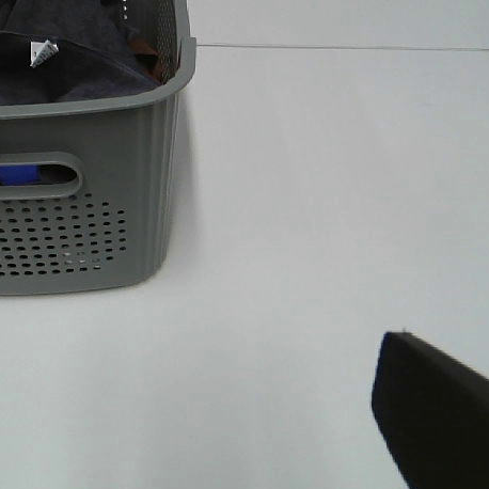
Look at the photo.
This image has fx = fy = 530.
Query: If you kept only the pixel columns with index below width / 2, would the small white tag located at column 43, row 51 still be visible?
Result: Yes.
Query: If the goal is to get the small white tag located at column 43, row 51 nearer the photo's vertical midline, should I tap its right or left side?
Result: Left.
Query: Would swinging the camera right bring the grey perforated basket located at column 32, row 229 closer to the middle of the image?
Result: No.
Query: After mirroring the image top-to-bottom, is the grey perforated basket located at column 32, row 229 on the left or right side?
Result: Left.
